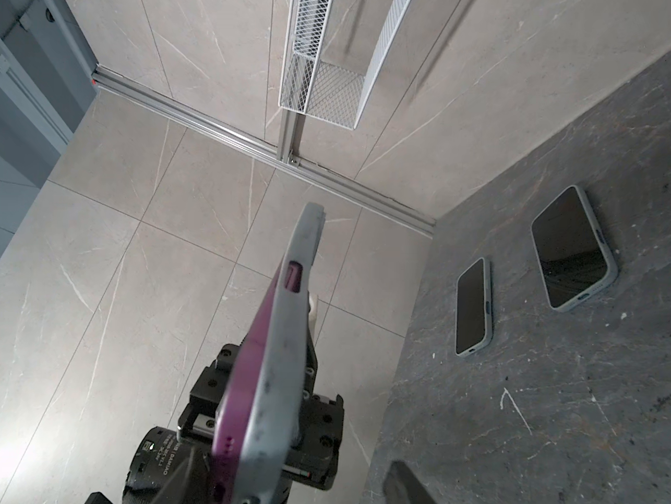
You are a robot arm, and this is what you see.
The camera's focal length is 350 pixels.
end effector line-up move for the grey case at (x=276, y=384) (inches; positive means right and down)	[-0.1, -1.2]
the grey case at (x=276, y=384) range from camera (inches)	3.2
